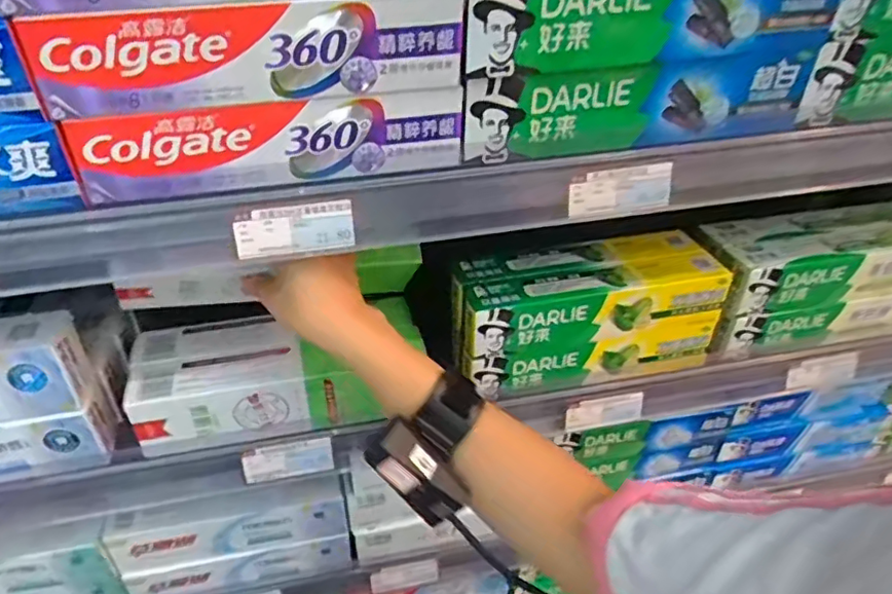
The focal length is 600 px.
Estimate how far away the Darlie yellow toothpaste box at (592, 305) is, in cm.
52.3
